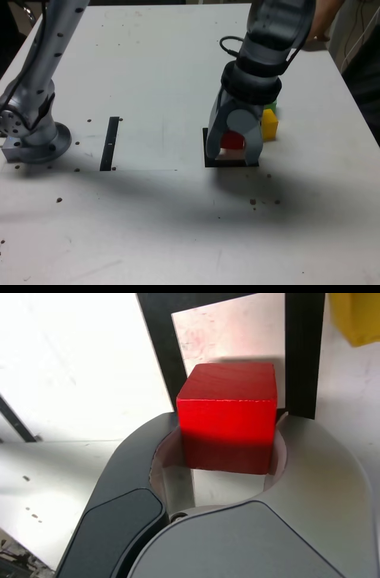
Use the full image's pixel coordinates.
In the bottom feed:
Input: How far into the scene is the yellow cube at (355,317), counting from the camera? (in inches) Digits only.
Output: 3.3
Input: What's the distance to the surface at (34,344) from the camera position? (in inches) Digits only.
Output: 6.8
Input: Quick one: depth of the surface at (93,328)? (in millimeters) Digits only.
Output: 153
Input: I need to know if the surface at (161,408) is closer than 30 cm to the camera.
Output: yes
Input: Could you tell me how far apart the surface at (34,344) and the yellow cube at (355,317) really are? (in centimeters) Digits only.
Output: 20.0
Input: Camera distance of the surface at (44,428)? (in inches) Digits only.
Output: 9.2
